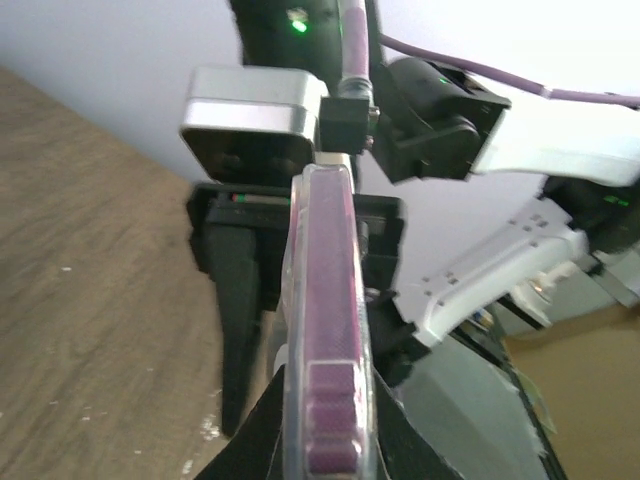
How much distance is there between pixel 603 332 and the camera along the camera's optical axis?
3.042 meters

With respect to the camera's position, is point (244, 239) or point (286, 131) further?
point (244, 239)

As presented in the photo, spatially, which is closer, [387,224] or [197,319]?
[387,224]

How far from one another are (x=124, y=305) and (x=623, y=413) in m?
3.336

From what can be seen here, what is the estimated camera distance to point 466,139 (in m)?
0.230

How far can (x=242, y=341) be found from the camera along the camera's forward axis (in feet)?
0.478

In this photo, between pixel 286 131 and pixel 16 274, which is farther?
pixel 16 274

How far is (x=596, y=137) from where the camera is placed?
29.2 cm

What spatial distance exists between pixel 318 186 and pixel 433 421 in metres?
0.610

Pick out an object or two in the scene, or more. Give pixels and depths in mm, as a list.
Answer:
- phone [328,300]: 65 mm

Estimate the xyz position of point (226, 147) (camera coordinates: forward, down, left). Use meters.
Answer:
(0.136, -0.033, 0.034)

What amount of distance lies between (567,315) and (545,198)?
3.364 m

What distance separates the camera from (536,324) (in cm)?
137.3

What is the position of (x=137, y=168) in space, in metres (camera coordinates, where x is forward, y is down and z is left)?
(0.589, -0.113, 0.282)

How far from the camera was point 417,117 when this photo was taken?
0.229 meters

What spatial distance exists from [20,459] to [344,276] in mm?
328

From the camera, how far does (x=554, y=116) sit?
0.274 metres

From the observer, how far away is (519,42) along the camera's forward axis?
0.569 metres
